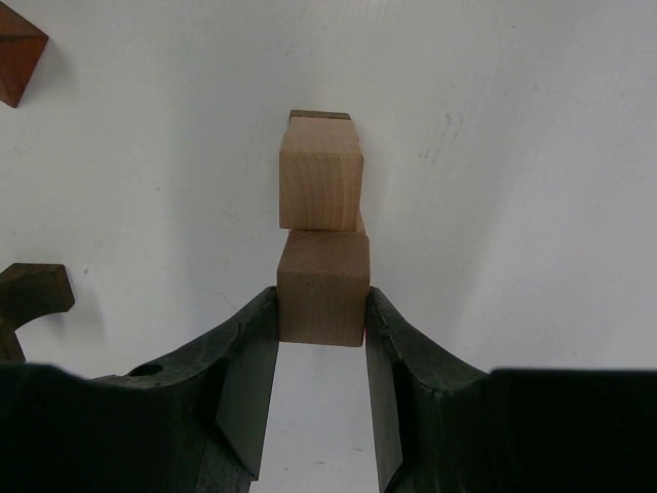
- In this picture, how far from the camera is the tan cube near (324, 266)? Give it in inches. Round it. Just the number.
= 5
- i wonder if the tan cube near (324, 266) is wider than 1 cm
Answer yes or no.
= yes
